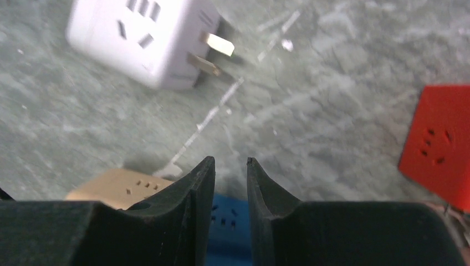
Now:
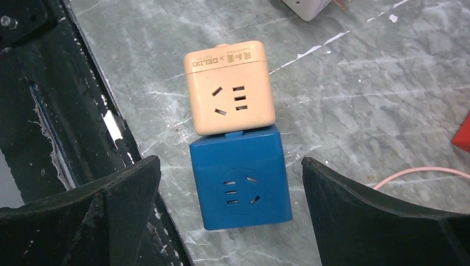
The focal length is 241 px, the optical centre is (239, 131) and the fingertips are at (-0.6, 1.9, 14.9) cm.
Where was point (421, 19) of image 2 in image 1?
[320, 33]
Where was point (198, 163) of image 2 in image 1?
out of view
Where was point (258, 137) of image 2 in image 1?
out of view
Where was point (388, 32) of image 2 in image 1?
[288, 64]
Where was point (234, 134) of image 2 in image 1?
out of view
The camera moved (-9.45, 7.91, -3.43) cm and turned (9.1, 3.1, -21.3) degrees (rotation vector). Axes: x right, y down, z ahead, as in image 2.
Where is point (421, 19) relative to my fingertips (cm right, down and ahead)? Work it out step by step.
In image 1: (320, 33)
Lens distortion: small
Corrected for the turn = (320, 33) rotated by (-9.1, -3.1, 21.3) degrees = (324, 107)
Disparity in x = 324 - 421 = -97 px
Pixels from centre = 324 - 239 = 85 px
Depth = (focal length * move right - pixels from centre * move ahead) / disparity = (241 * (-9.45) - 85 * (-3.43)) / (-97) = (-2277.45 - (-291.55)) / (-97) = -1985.9 / (-97) = 20.5 cm
Right of the camera ≈ 15.7 cm
Down from the camera ≈ -9.7 cm
From the fingertips = (right, down, depth) - fingertips = (15.7, -9.7, 20.5) - (-0.6, 1.9, 14.9) = (16.3, -11.6, 5.6) cm
Between the fingers? no
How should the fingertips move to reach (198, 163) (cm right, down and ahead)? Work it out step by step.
In image 1: out of view, so can't triangulate
Estimated depth ≈ 15.3 cm
Right of the camera = (x - centre x) * depth / focal length = (198 - 239) * 15.3 / 241 = -2.6 cm
Down from the camera = (y - centre y) * depth / focal length = (163 - 131) * 15.3 / 241 = 2.0 cm
From the fingertips = (right, down, depth) - fingertips = (-2.6, 2.0, 15.3) - (-0.6, 1.9, 14.9) = (-2.0, 0.1, 0.4) cm
Between the fingers? maybe
